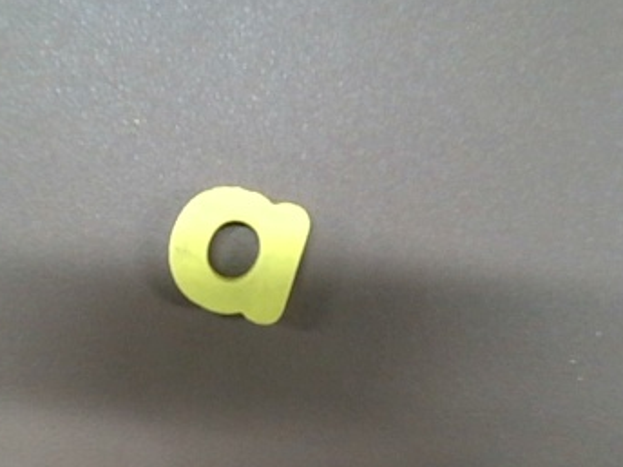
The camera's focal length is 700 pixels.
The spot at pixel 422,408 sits 14.7 centimetres from the camera.
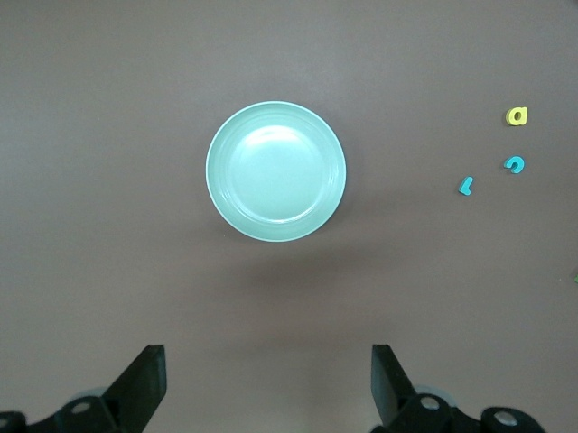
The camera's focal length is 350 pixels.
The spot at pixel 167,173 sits 51.8 centimetres from the camera.
